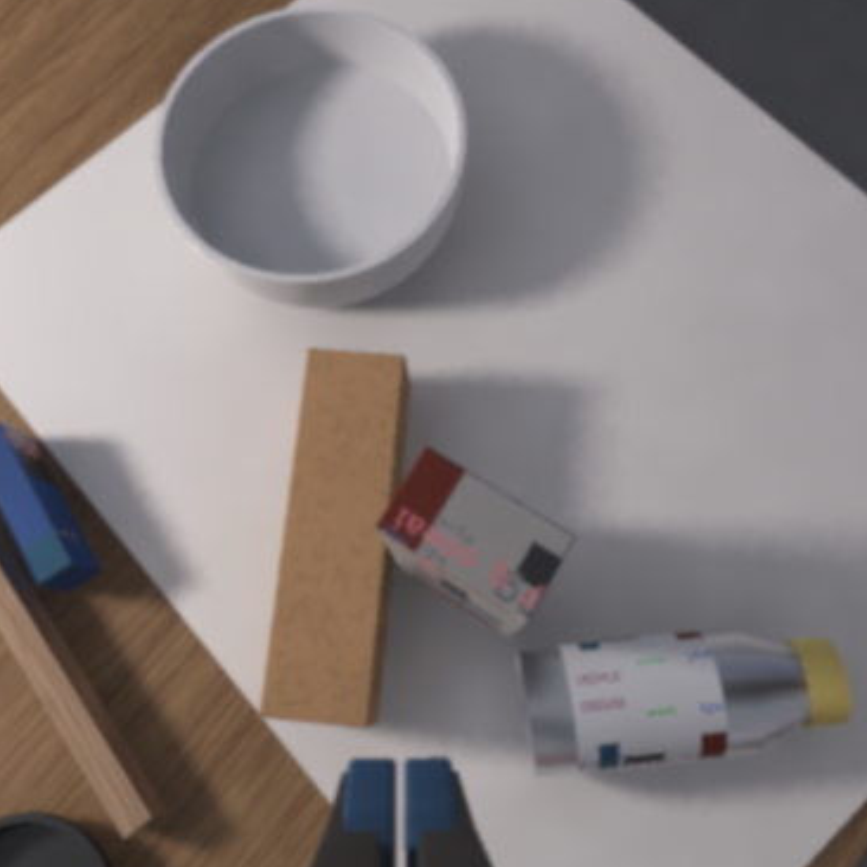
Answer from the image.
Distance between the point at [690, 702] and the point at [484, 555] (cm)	11.6
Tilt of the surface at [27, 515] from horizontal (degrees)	0
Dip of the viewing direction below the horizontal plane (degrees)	76
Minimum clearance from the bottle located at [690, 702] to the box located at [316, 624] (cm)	5.0
